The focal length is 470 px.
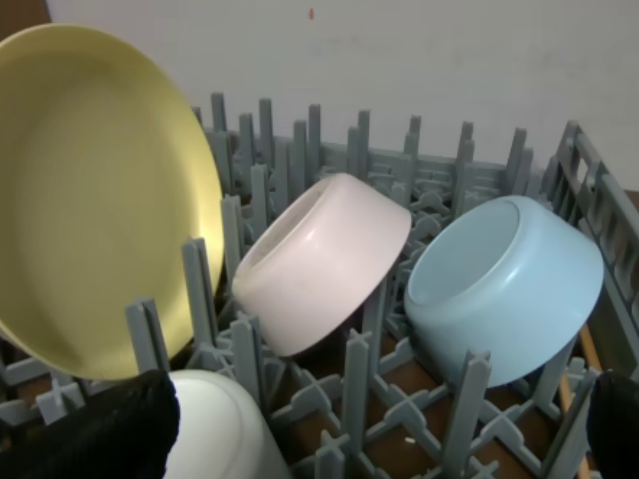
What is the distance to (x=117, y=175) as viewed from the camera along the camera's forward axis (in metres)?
0.291

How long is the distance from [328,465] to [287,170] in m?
0.350

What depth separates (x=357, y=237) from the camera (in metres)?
0.244

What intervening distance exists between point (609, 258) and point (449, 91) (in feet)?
1.017

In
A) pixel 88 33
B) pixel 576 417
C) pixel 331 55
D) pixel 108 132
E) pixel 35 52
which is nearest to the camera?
pixel 576 417

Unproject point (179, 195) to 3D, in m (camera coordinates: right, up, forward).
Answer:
(-0.093, 0.030, 0.330)

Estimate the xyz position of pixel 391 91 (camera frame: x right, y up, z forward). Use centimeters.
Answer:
(8.9, 18.1, 56.5)

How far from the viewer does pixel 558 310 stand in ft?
0.703

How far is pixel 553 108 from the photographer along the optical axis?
52.1 centimetres

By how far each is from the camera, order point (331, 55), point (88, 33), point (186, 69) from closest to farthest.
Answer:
point (88, 33), point (331, 55), point (186, 69)

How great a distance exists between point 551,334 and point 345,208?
12.1 centimetres

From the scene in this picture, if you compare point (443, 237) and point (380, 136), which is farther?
point (380, 136)

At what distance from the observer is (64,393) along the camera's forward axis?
18.7 centimetres

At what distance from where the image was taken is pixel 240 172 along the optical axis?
50.6 cm

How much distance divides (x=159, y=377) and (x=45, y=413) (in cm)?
12.1

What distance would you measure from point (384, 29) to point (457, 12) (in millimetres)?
85

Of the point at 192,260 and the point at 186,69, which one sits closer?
the point at 192,260

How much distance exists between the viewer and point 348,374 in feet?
0.710

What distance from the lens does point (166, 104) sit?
314 mm

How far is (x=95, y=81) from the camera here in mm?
272

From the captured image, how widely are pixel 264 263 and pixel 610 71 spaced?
46.9cm

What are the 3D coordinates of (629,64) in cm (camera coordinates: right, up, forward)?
(34.3, 19.5, 47.5)

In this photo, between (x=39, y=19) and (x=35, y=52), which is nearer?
(x=35, y=52)
